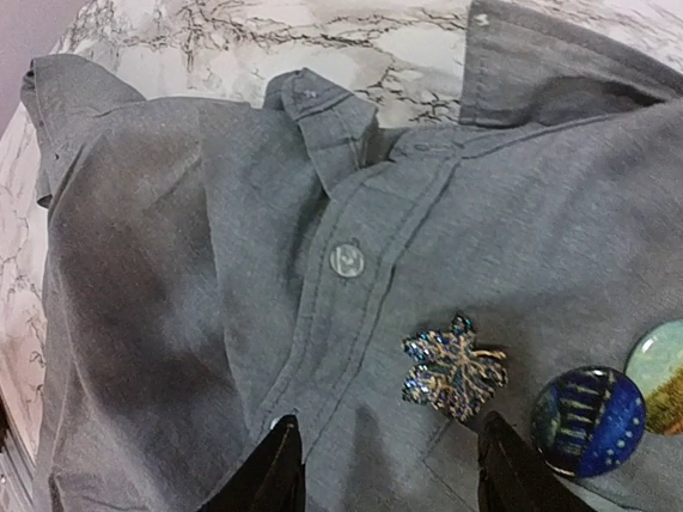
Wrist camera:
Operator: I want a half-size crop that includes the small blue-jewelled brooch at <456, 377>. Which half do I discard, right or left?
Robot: left
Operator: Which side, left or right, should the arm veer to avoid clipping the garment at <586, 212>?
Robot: left
